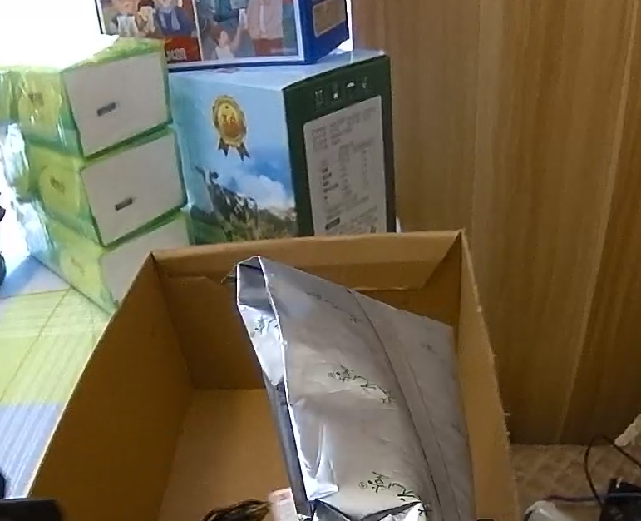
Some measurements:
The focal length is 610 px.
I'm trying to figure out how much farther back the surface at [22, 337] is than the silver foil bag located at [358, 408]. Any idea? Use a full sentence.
The front-to-back separation from the silver foil bag located at [358, 408] back to the surface at [22, 337] is 46.9 centimetres.
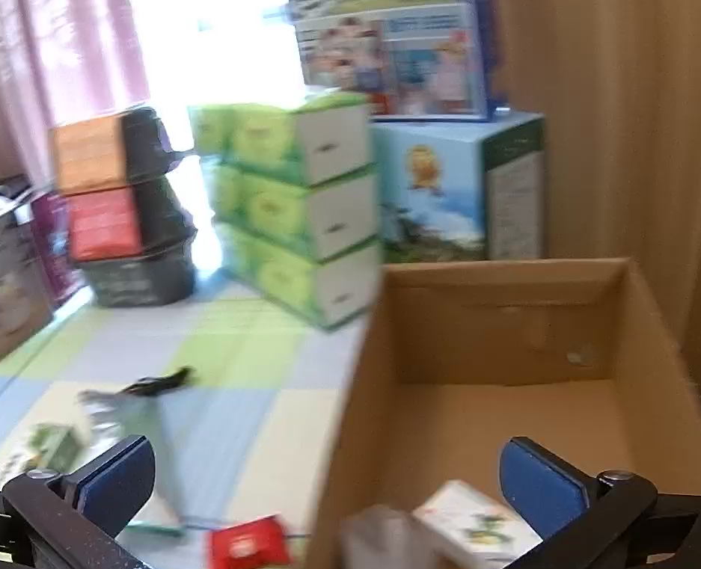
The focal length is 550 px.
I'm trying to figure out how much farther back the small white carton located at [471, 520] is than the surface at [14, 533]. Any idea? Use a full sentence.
The front-to-back separation from the surface at [14, 533] back to the small white carton located at [471, 520] is 25.5 centimetres.
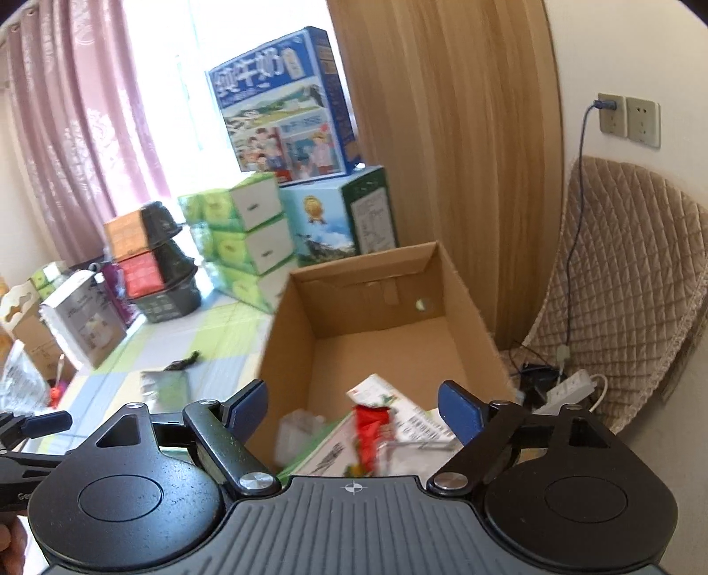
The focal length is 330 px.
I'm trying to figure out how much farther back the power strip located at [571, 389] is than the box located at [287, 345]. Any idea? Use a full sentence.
The front-to-back separation from the box located at [287, 345] back to the power strip located at [571, 389] is 18.0 centimetres.
